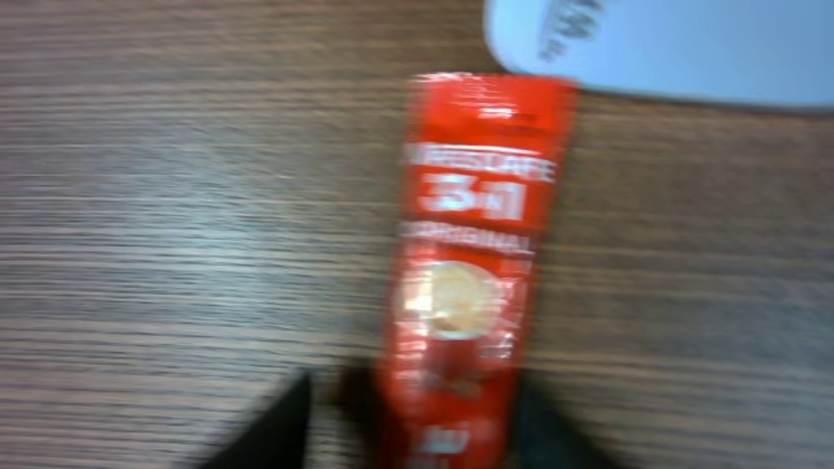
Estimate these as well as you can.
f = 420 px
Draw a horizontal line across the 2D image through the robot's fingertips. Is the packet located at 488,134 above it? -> yes
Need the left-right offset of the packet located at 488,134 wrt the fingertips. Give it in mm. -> right: 18
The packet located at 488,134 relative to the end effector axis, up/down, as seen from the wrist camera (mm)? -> up: 51
